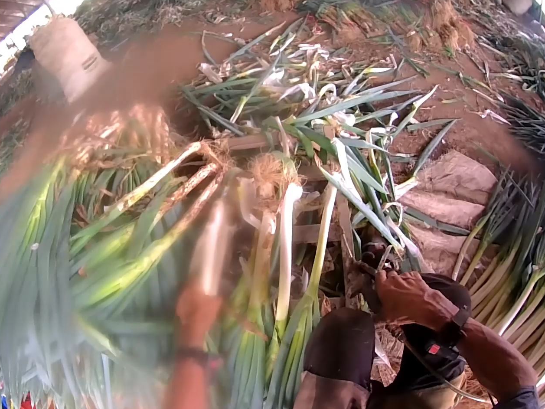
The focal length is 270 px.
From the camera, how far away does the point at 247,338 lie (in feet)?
1.63

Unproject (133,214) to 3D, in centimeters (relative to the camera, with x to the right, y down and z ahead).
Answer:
(-30.2, 2.3, 52.9)

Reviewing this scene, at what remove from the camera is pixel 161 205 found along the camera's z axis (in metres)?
0.55

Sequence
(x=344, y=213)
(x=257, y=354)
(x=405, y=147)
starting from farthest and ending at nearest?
(x=405, y=147), (x=344, y=213), (x=257, y=354)

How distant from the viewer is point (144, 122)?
2.603 feet

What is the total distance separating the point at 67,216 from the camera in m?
0.45

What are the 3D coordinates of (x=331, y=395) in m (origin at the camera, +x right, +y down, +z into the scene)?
(0.115, 0.307, 0.351)

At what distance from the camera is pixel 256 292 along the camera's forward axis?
0.54 m

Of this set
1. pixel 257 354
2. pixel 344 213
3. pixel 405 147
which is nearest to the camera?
pixel 257 354

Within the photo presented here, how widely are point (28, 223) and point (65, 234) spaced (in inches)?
4.26

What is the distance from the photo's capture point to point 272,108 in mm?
1140

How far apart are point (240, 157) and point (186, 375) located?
79.1cm

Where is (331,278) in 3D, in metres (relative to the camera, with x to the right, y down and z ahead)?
(0.195, 0.230, 0.817)

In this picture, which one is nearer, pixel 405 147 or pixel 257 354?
pixel 257 354

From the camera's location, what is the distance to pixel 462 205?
32.61 inches

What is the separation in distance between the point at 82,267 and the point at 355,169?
0.72 m

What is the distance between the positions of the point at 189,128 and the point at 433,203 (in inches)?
44.52

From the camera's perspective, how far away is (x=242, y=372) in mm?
467

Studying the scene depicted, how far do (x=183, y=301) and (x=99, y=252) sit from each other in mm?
196

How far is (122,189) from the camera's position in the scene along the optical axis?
57.1 cm

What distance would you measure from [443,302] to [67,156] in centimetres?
89.5
